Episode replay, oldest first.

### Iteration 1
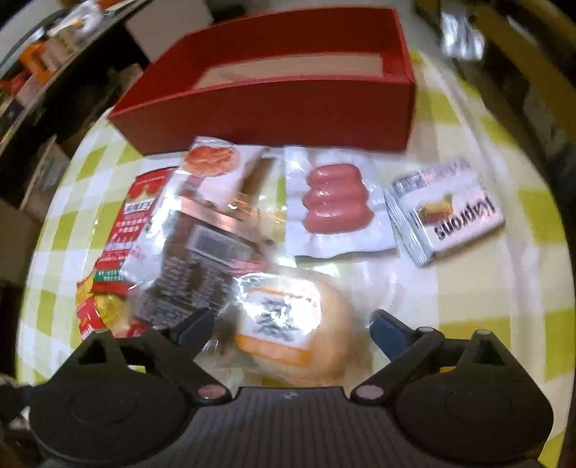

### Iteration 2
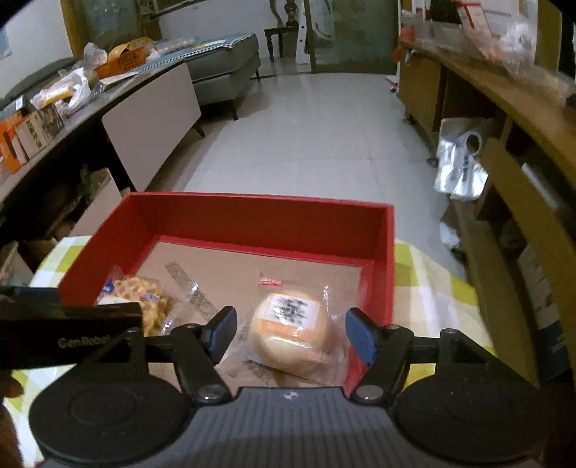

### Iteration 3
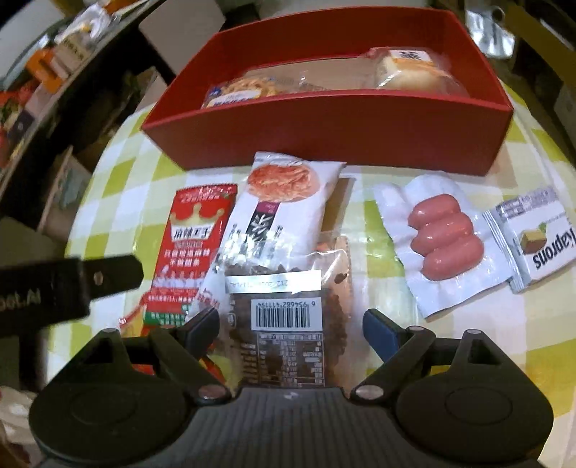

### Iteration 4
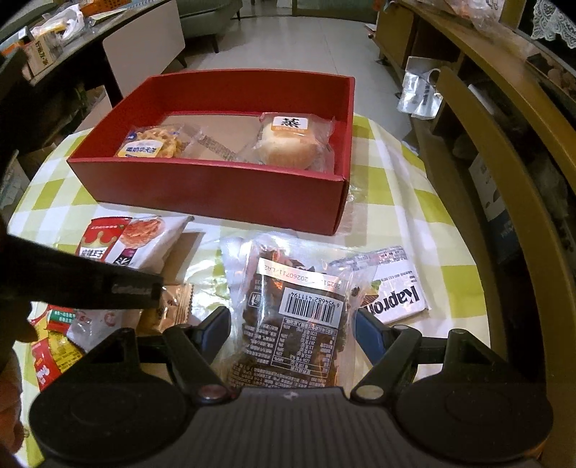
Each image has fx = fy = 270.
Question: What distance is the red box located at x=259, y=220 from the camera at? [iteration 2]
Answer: Its depth is about 0.25 m.

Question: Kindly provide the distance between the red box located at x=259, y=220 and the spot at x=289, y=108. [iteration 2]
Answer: Estimated: 1.22 m.

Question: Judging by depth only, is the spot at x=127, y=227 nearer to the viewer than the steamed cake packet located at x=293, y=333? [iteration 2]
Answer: No.

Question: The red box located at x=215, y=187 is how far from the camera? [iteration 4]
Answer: Roughly 0.20 m.

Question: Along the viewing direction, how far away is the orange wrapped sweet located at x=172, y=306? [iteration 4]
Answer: 0.19 m or so.

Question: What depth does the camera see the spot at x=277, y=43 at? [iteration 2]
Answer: I'd estimate 2.40 m.

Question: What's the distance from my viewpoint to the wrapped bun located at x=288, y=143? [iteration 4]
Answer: 0.23 m.

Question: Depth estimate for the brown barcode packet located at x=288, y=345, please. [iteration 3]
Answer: 0.13 m, roughly.

